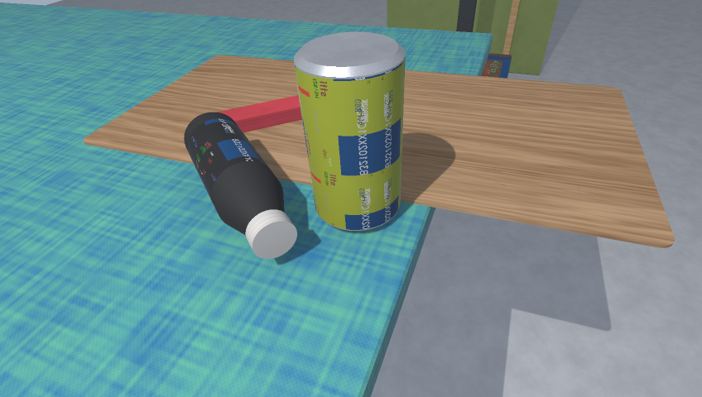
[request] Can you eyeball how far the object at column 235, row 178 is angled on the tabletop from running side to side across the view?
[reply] 60°
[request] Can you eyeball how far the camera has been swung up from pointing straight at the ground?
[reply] 50°
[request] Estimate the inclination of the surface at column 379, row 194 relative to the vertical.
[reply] 0°
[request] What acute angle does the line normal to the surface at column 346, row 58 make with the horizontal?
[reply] 90°
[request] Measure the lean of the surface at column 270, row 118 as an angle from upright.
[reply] 1°
